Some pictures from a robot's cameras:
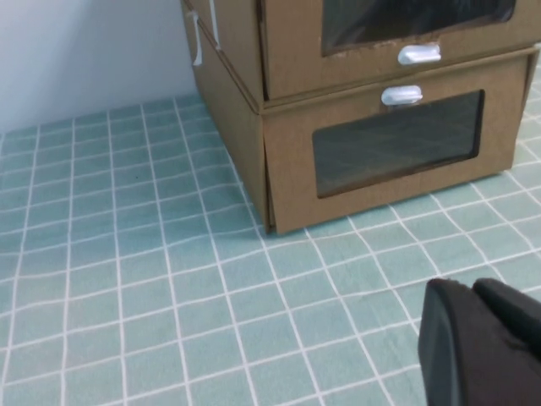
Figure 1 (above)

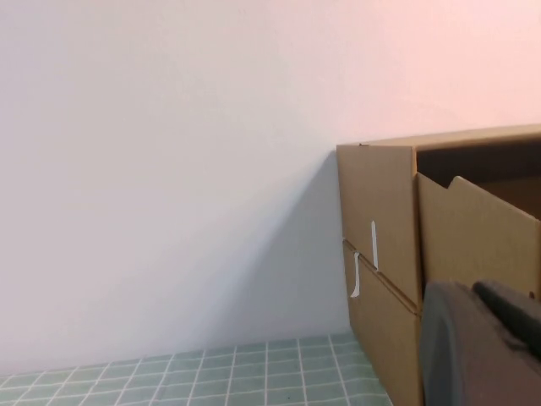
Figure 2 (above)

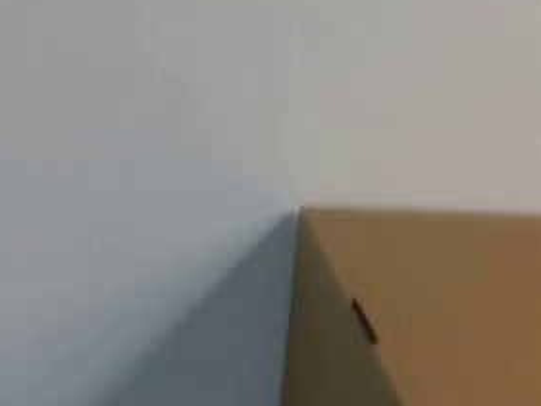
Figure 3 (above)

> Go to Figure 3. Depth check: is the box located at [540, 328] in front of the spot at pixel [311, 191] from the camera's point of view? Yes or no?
Yes.
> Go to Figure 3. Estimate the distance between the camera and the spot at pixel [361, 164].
699 millimeters.
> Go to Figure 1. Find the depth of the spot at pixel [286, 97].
426 millimeters.
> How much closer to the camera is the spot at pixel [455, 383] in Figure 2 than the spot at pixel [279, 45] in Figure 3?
585 millimeters.
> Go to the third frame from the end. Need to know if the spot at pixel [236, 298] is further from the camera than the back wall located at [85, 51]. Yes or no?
No.
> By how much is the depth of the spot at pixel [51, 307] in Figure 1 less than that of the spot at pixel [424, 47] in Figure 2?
252 millimeters.
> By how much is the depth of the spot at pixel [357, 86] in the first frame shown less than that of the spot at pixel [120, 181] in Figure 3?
240 millimeters.
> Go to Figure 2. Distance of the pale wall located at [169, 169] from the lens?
738 millimeters.
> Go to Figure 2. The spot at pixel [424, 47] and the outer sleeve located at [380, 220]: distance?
312 millimeters.
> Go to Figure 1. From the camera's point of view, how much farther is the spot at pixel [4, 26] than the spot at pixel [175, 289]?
163 millimeters.
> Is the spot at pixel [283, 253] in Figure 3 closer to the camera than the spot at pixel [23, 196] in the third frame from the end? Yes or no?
No.
